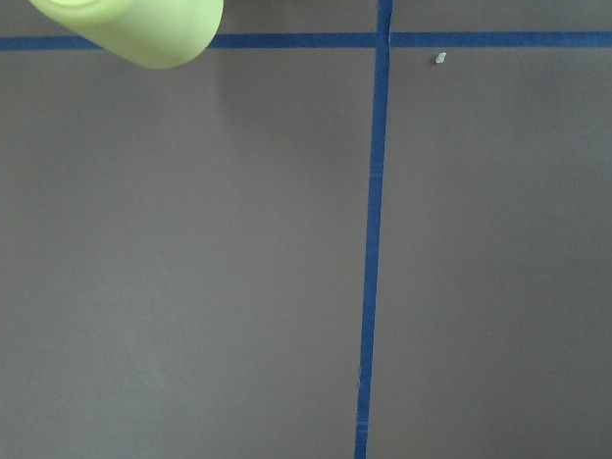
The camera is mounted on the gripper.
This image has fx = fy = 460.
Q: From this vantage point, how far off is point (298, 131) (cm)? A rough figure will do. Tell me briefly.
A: Close to 33 cm.
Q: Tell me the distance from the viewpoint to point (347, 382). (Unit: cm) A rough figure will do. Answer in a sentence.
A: It's about 37 cm away.
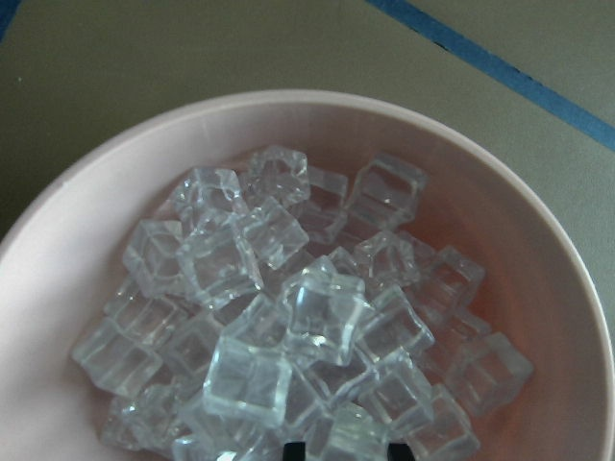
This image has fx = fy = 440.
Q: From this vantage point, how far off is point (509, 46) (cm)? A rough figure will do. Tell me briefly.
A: Close to 22 cm.
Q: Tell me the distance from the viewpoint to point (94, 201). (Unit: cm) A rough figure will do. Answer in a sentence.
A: It's about 14 cm away.
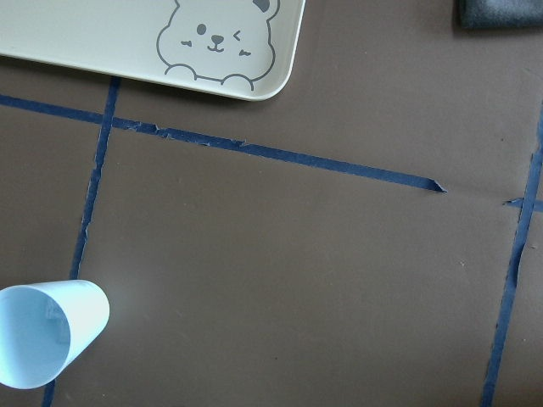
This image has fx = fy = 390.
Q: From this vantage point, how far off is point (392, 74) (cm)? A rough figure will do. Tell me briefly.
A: Close to 36 cm.
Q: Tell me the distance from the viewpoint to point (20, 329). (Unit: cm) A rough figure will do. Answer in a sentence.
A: It's about 33 cm away.
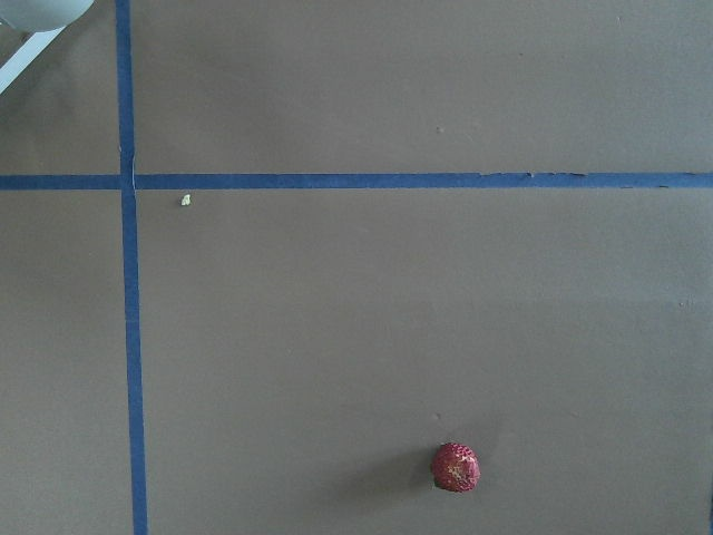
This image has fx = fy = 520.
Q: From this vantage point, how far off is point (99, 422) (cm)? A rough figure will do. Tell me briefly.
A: Close to 35 cm.
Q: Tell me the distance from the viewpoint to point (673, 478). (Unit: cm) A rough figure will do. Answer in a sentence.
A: It's about 35 cm away.
